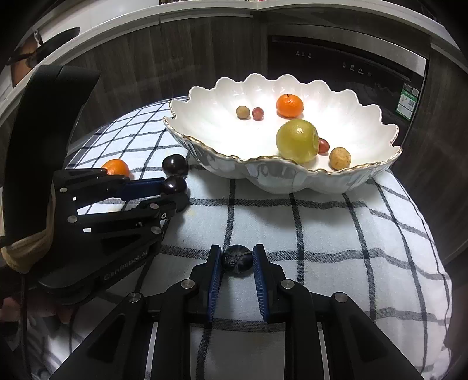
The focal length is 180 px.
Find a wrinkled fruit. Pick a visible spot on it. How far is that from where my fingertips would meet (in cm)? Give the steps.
Where the fingertips would meet: at (237, 250), depth ≈ 12.9 cm
Wrinkled fruit: at (236, 260), depth ≈ 11.9 cm
Ahead = object depth - fingertip depth = 11.9 - 12.9 = -1.0 cm
Right of the fingertips ≈ -0.1 cm
Down from the fingertips ≈ 0.4 cm
Total distance = √(ahead² + right² + down²) = √((-1.0)² + (-0.1)² + 0.4²) = 1.1 cm
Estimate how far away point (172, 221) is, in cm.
16.0
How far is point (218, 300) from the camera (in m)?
0.112
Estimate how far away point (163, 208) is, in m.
0.132
